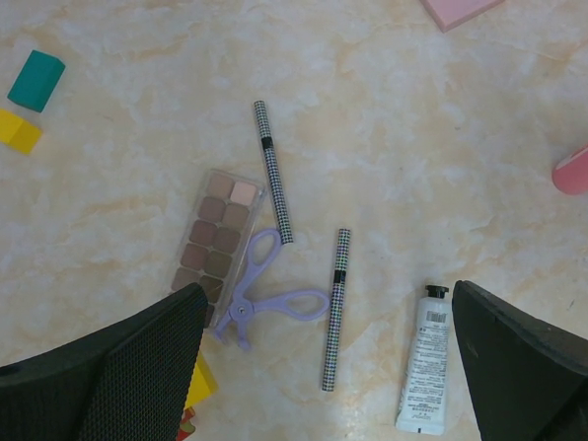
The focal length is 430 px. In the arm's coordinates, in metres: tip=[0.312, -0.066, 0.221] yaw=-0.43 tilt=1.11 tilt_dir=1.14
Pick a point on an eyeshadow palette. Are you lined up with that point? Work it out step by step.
Eyeshadow palette: at (230, 197)
Where the gripper would land if it went straight down: (327, 320)
Error right in the picture ≈ -0.083 m
Error up in the picture ≈ 0.102 m
Picture right, in the arm's axes = (cos(yaw), sin(yaw)) = (cos(-0.43), sin(-0.43)) = (0.909, -0.417)
Picture up, in the arm's axes = (-sin(yaw), cos(yaw)) = (0.417, 0.909)
Move = error right × picture right + error up × picture up = -0.083 × (0.909, -0.417) + 0.102 × (0.417, 0.909) = (-0.033, 0.127) m
Target = tip + move = (0.312, -0.066) + (-0.033, 0.127) = (0.279, 0.061) m
Length of the move = √((-0.033)² + 0.127²) = 0.131 m
Lined up (within 0.02 m)? 0.131 ≥ 0.02, so no
